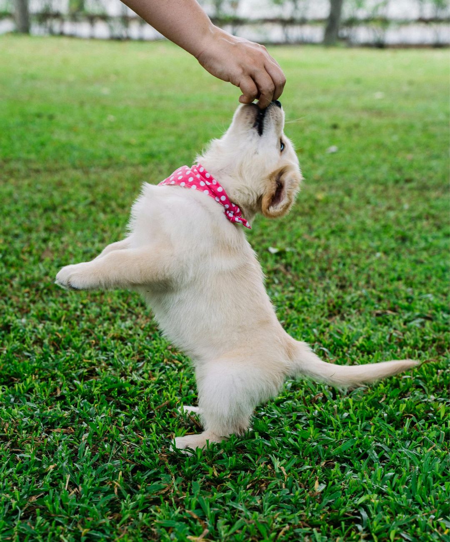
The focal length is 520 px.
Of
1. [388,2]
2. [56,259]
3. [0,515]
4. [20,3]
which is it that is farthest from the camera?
[388,2]

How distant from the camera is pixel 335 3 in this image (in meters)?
25.7

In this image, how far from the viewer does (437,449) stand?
2457 mm

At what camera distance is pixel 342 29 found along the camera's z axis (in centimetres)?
2878

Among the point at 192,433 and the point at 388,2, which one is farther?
the point at 388,2

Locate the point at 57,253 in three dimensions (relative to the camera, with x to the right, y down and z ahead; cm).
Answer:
(-138, -14, 429)

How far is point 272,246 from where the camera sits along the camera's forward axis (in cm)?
468

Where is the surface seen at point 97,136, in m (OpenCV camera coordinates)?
(-1.91, -2.02, 7.86)

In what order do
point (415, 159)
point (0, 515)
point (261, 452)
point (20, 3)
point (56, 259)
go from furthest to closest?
point (20, 3), point (415, 159), point (56, 259), point (261, 452), point (0, 515)

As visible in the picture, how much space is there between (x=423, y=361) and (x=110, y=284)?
1.88 m

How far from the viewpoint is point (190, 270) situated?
93.8 inches

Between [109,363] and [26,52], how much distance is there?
1707 centimetres

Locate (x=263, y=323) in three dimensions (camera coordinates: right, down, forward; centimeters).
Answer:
(18, 25, 249)

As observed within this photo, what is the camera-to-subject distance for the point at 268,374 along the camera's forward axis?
2.38m

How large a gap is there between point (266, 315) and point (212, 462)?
719mm

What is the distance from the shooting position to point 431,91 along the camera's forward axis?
515 inches

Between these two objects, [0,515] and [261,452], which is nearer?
[0,515]

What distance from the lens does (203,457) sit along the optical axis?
2.37 m

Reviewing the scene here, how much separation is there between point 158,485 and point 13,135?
6.62 m

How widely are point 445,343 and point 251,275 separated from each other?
1.57 metres

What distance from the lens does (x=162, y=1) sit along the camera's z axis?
2328 mm

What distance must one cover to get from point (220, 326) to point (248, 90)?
41.6 inches
